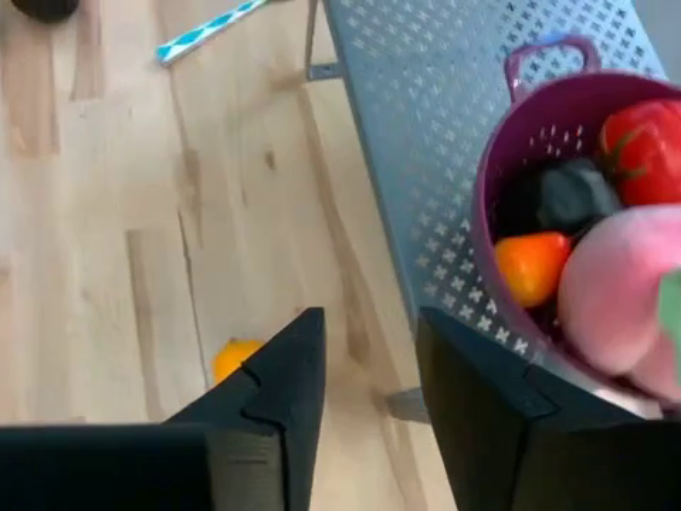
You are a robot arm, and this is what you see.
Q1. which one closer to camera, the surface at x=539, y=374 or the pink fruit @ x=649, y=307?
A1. The surface at x=539, y=374

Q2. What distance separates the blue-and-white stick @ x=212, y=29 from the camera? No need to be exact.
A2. 429mm

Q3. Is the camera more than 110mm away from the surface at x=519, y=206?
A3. Yes

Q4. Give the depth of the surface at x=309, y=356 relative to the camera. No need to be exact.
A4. 79mm

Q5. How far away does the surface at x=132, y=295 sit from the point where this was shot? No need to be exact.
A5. 360mm

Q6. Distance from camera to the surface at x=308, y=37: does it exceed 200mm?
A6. Yes

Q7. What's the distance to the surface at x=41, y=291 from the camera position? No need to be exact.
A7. 352mm

